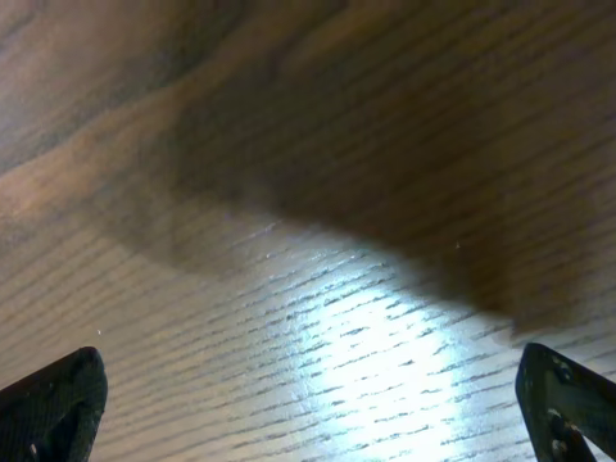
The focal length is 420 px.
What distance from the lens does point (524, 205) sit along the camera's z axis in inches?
3.78

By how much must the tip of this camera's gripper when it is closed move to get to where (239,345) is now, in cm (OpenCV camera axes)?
(-1.9, 0.0, 2.9)

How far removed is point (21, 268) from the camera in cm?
13.6

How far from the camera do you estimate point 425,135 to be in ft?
0.32

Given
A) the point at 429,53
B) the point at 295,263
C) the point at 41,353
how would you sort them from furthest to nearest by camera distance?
the point at 41,353 → the point at 295,263 → the point at 429,53

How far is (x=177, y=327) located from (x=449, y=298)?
8.0 cm

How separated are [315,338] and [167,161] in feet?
0.21

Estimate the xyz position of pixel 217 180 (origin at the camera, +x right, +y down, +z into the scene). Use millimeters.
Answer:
(-24, -14, 112)

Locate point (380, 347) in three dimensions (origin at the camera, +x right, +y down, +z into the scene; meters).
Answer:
(0.020, 0.032, 0.113)

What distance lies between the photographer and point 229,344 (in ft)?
0.41

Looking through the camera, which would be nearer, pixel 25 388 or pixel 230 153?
pixel 25 388

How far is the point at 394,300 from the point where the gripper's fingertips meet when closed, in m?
0.03

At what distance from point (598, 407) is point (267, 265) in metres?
0.08

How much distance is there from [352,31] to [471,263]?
2.43 inches

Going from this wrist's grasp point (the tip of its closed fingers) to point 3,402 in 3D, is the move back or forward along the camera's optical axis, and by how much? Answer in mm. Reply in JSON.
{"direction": "back", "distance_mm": 28}

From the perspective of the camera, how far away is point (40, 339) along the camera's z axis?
0.14m

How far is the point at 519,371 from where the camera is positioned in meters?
0.10

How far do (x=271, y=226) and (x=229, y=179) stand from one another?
17 millimetres

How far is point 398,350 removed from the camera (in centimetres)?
11.3

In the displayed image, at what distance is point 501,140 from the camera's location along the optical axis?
0.09 metres

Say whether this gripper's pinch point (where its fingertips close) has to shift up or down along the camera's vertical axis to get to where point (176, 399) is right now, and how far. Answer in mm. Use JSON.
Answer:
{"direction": "down", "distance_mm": 21}

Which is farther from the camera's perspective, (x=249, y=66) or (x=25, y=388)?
(x=249, y=66)

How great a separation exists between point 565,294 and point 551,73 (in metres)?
0.05

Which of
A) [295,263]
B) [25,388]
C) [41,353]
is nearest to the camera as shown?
[25,388]

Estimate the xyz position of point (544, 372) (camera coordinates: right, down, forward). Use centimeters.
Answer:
(4.9, 2.9, 8.6)

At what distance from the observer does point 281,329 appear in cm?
11.9

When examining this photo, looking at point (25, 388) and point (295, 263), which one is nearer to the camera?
point (25, 388)
